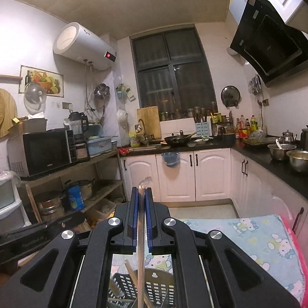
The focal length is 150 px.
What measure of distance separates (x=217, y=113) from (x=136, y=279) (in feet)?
6.645

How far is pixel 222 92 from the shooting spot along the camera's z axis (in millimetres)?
1770

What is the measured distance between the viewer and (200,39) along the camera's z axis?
5.707 ft

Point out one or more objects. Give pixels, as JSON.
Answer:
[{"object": "basket", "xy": [155, 288]}, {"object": "clear plastic fork", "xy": [141, 229]}]

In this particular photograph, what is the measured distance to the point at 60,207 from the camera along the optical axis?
0.815 m

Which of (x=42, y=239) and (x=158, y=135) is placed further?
(x=158, y=135)

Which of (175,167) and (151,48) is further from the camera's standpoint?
(151,48)

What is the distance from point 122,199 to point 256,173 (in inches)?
55.69

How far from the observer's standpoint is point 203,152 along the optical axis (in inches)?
58.94

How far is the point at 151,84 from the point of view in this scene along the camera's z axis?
2.209 m

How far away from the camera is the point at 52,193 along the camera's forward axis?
858 mm

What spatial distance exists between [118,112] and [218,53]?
5.763 ft

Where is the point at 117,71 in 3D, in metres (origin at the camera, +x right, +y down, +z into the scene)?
(-0.532, -1.259, 1.972)

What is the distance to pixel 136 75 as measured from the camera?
2082 millimetres

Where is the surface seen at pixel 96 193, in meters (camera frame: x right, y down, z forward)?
(-0.555, 0.389, 1.355)

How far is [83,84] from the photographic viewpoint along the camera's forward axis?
5.300 feet

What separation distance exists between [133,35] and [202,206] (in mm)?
2835

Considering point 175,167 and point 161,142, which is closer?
point 175,167
